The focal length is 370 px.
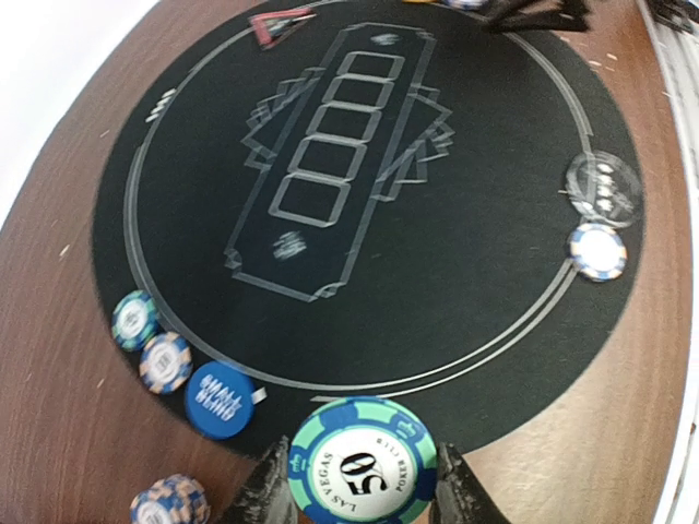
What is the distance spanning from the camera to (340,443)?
0.277 ft

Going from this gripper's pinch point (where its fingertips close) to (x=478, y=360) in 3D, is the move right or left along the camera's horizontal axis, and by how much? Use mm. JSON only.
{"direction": "right", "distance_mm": 68}

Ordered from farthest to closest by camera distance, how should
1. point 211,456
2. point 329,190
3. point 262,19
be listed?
point 262,19 → point 329,190 → point 211,456

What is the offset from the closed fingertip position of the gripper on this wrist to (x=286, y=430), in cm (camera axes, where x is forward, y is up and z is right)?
(11.0, -4.1, -4.5)

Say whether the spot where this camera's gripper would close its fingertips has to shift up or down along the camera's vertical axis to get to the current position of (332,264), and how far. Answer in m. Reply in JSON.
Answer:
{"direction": "up", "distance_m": 0.058}

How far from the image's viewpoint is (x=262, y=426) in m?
0.205

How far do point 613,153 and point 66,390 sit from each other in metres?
0.487

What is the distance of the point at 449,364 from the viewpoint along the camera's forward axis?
204 millimetres

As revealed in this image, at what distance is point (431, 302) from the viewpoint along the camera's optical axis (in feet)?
0.711

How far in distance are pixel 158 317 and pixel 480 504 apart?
243 millimetres

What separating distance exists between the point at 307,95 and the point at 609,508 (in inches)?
14.93

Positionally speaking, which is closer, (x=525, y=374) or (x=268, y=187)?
(x=525, y=374)

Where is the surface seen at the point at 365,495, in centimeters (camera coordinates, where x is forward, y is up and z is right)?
(8.1, -5.6, 0.1)

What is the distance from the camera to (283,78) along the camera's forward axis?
0.295m

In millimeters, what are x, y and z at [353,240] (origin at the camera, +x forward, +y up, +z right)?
(236, 21, -4)

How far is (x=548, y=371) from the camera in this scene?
19.4 centimetres

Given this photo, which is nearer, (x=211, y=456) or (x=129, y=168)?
(x=211, y=456)

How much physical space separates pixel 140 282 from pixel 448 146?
0.252 m

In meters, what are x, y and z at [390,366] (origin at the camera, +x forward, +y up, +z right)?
(0.208, -0.054, 0.018)

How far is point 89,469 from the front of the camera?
208 mm

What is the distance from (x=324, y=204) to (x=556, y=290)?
16.3cm

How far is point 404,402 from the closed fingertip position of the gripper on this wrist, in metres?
0.112

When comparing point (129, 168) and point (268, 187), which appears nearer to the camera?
point (268, 187)

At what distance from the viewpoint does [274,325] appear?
224mm

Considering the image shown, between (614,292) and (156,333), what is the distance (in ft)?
1.032

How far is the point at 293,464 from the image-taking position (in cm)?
8.4

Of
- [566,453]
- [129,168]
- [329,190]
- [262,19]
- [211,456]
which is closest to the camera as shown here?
[566,453]
